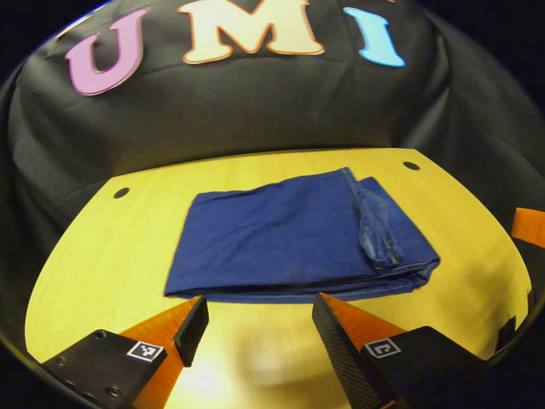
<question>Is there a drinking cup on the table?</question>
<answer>No, there isn't one.</answer>
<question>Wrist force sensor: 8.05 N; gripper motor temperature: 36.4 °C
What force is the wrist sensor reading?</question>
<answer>The wrist force sensor reads 8.05 N.</answer>
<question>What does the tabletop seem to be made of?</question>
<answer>It seems to be made of light, yellowish wood or a wood-look board.</answer>
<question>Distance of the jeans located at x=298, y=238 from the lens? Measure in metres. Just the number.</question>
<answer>0.234</answer>
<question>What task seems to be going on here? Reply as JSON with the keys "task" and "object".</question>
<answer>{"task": "folding or handling a garment", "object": "dark blue cloth garment"}</answer>
